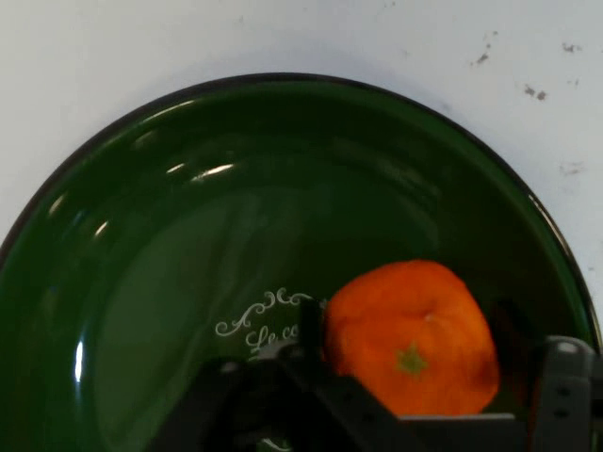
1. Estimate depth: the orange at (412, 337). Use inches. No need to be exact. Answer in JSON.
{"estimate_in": 7}
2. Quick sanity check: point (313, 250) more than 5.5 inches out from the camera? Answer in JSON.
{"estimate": true}
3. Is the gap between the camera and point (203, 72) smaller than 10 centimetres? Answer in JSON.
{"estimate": false}
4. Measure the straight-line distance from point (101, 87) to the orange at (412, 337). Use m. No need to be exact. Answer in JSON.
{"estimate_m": 0.18}
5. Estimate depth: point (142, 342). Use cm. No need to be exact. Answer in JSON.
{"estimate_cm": 23}
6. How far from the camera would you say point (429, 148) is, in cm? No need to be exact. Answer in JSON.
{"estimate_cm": 21}
